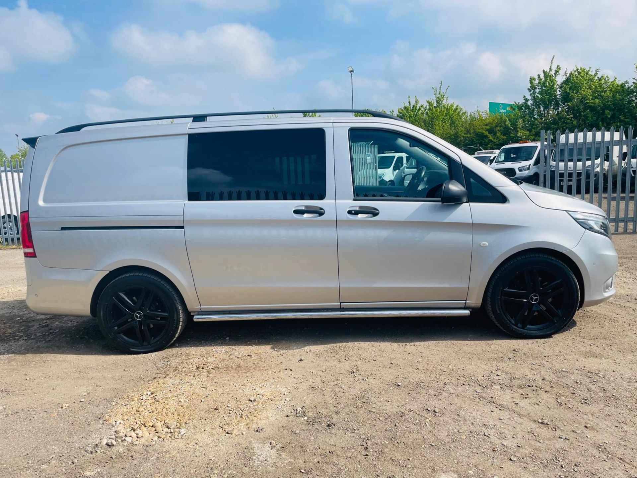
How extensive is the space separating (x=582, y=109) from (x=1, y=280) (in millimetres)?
33339

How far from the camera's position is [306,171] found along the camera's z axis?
4410 millimetres

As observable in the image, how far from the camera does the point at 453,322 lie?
503cm

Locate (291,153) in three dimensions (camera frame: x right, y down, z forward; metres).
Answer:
(-0.24, -0.75, 4.42)

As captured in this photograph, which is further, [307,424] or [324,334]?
[324,334]

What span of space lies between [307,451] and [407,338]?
6.38 feet

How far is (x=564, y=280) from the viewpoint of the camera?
4344mm

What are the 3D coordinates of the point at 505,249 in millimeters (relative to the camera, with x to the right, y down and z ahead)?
(1612, 90, 4312)

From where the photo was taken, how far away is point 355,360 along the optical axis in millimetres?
4141

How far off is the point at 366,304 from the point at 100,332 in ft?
9.29

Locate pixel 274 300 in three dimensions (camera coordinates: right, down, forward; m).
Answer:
(-0.40, 0.56, 4.50)

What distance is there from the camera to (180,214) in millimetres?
4352

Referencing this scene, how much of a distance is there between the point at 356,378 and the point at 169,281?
1.89 metres

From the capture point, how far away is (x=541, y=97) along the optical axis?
109ft

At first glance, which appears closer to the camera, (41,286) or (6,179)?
(41,286)

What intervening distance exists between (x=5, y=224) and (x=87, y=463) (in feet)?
39.9

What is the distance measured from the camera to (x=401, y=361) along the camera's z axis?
409cm

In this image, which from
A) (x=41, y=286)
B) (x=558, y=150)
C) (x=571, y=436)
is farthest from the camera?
(x=558, y=150)

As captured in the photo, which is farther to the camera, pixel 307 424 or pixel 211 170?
pixel 211 170

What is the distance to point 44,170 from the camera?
4.50 meters

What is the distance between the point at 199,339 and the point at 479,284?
2693 millimetres

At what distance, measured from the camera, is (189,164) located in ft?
14.6

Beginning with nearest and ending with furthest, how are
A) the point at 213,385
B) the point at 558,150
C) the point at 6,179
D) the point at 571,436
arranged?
the point at 571,436 → the point at 213,385 → the point at 558,150 → the point at 6,179
